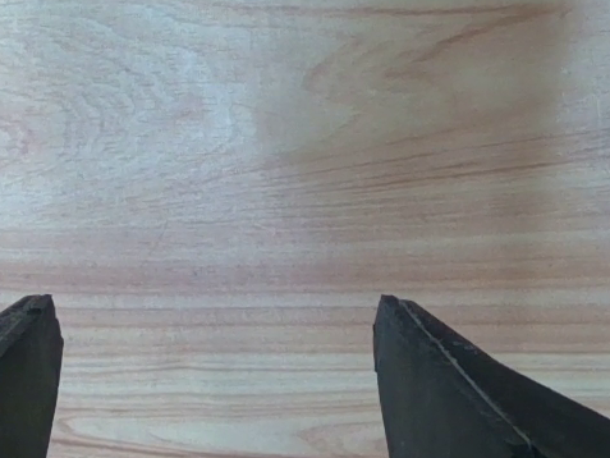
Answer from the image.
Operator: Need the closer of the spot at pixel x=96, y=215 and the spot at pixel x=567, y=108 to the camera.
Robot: spot at pixel x=567, y=108
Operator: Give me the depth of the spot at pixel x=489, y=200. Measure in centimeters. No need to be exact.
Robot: 20
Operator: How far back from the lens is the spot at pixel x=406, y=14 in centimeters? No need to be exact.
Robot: 19
